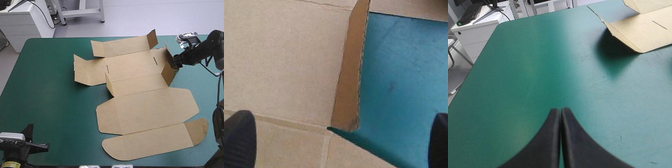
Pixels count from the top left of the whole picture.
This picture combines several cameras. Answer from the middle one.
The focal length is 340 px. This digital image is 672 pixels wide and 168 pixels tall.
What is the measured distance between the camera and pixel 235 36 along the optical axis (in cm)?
29.3

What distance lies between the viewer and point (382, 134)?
0.921 feet

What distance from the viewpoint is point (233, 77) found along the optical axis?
0.295 m

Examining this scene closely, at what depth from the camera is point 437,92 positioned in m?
0.273

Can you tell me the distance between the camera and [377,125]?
281mm

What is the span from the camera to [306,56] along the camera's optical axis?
0.286m

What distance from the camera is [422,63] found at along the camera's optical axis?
0.274 meters

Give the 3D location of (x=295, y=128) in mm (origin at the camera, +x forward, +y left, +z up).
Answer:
(289, 34, -37)

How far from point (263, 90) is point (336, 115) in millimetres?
72

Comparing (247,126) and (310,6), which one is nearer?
(247,126)

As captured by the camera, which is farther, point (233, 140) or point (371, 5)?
point (371, 5)

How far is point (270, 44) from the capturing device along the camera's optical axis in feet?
0.950

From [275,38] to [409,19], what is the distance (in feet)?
0.378

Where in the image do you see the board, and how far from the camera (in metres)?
(238,22), 0.292 metres

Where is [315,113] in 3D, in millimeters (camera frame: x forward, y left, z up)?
(287, 17, -24)

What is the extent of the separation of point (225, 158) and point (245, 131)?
0.015 metres

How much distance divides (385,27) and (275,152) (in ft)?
0.460
